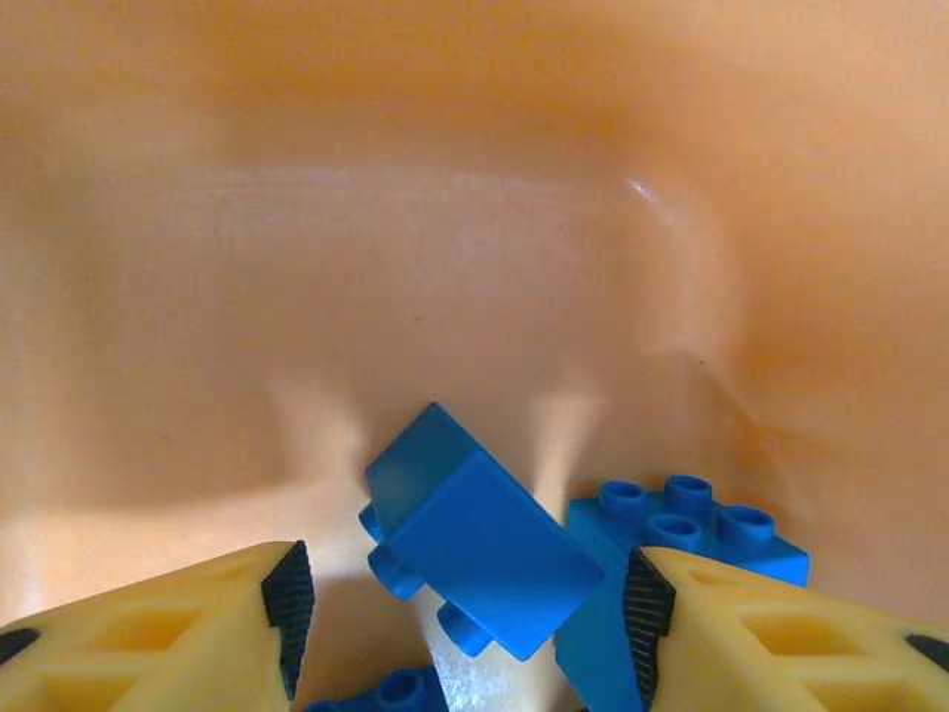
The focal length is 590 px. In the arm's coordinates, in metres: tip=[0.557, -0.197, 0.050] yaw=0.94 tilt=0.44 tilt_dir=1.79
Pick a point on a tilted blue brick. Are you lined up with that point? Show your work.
Tilted blue brick: pixel (475, 542)
Going straight down, the gripper lands at: (469, 573)
Error right in the image ~ -0.002 m
Error up in the image ~ 0.010 m
Image right, in the arm's axes = (cos(yaw), sin(yaw)) = (cos(0.94), sin(0.94)) = (0.590, 0.808)
Image up, in the arm's axes = (-sin(yaw), cos(yaw)) = (-0.808, 0.590)
Move = error right * image right + error up * image up = -0.002 * (0.590, 0.808) + 0.010 * (-0.808, 0.590) = (-0.009, 0.004) m
Target = tip + move = (0.557, -0.197) + (-0.009, 0.004) = (0.548, -0.193) m
Distance to move = sqrt((-0.009)**2 + 0.004**2) = 0.010 m
Lined up (within 0.02 m)? 0.010 < 0.02, so yes
